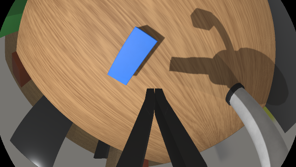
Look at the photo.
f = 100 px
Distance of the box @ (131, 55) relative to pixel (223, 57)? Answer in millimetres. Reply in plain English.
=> The vector from pixel (223, 57) to the box @ (131, 55) has a length of 233 millimetres.
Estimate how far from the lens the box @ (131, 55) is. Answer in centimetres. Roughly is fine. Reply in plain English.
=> The box @ (131, 55) sits 16 centimetres from the camera.
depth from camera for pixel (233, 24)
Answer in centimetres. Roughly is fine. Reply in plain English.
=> Along the camera's viewing axis, pixel (233, 24) is 15 centimetres out.
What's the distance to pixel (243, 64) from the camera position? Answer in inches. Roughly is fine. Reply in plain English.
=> The distance from the camera to pixel (243, 64) is 8 inches.
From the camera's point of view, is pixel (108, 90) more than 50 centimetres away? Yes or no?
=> No
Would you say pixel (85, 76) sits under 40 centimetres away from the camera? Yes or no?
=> Yes
